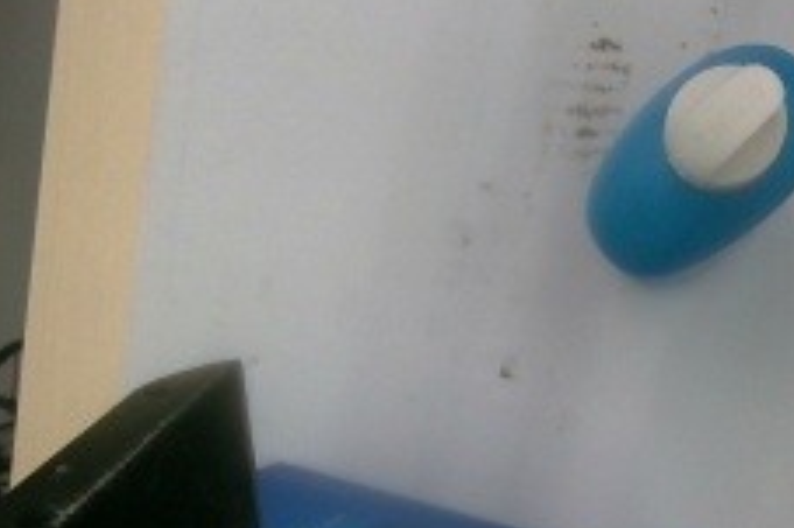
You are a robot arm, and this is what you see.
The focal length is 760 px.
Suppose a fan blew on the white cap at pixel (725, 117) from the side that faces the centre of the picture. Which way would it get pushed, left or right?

right

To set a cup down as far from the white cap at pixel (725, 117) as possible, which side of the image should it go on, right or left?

left

